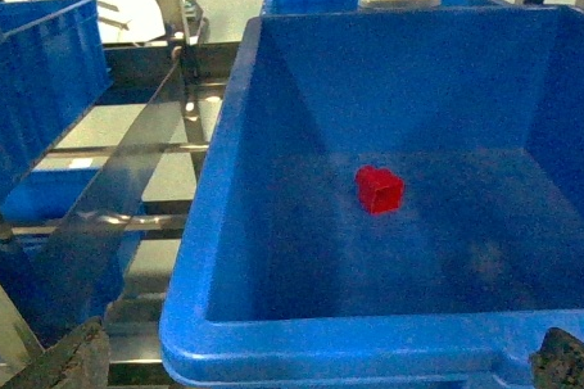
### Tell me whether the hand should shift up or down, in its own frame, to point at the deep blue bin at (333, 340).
Down

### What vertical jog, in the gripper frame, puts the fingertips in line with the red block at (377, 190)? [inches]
Down by 6.5 in

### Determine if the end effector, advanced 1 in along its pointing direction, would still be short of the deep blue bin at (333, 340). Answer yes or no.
Yes

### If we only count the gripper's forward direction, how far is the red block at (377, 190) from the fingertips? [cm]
About 39.3 cm

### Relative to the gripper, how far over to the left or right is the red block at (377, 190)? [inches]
Right by 3.5 in

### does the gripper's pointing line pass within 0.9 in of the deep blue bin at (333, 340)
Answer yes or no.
No

